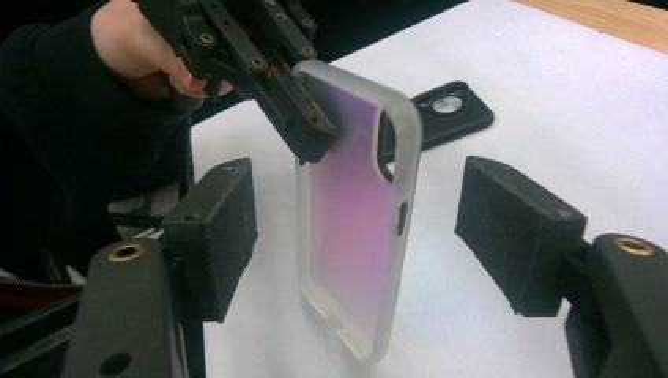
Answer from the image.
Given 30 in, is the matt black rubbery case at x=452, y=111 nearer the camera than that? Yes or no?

Yes.

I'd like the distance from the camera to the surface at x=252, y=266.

It's roughly 12.1 in from the lens.

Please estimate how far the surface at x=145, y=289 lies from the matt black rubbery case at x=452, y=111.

It's about 13.5 in.

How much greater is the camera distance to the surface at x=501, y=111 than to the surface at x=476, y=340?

Roughly 5.1 in farther from the camera.

